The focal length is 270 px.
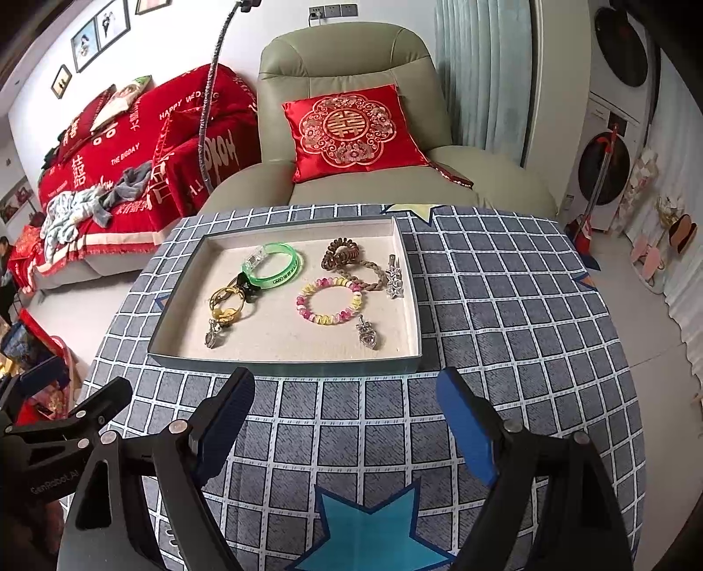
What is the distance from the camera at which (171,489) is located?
0.047 m

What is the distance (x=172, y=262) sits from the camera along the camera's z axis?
40.1cm

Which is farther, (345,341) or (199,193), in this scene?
(199,193)

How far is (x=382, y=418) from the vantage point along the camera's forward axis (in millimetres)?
219

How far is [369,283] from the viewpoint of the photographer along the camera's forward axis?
313 mm

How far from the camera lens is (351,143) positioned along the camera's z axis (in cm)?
72.6

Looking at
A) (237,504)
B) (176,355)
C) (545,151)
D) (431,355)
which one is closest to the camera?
(237,504)

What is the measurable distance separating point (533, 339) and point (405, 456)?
189mm

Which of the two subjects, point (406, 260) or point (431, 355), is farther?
point (406, 260)

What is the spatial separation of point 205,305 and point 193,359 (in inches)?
4.13

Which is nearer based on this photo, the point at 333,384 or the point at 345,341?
the point at 333,384

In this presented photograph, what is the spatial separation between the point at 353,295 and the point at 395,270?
0.199ft

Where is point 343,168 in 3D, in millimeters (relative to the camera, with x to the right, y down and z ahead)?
(-3, -387, 734)

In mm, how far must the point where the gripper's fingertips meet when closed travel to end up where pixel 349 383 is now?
122

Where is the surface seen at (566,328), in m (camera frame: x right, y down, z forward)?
(0.270, 0.036, 0.246)

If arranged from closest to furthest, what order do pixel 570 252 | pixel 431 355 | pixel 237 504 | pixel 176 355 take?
pixel 237 504
pixel 431 355
pixel 176 355
pixel 570 252

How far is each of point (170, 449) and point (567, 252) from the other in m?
0.508

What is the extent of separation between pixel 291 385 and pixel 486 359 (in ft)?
0.640

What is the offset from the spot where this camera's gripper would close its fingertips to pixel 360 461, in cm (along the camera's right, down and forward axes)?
(1.2, 9.8, 6.7)

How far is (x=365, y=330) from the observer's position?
274 mm

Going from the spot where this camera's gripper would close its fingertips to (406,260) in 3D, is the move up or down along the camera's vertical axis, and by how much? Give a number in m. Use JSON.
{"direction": "up", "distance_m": 0.080}

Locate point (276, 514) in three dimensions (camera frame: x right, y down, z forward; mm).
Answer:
(-57, 180, 167)

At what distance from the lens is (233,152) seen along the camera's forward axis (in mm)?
1018

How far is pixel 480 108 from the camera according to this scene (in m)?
0.735

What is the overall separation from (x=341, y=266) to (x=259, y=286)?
104 mm

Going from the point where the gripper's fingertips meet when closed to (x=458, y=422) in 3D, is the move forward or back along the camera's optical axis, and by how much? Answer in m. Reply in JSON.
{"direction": "back", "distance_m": 0.041}

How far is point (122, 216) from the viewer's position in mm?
848
